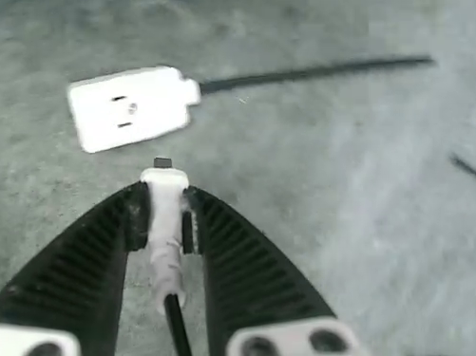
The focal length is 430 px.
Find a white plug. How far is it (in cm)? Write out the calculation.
Pixel: (139, 104)
Opposite edges: (128, 71), (144, 138)
Span in the image = sqrt((144 - 128)^2 + (138 - 71)^2) = 69 px
Actual span ≈ 3.0 cm
Depth = focal length * actual span / span in the image = 430 * 3.0 / 69 = 18.7 cm
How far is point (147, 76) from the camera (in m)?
0.184
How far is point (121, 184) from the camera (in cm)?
21.3
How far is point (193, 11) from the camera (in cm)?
20.2
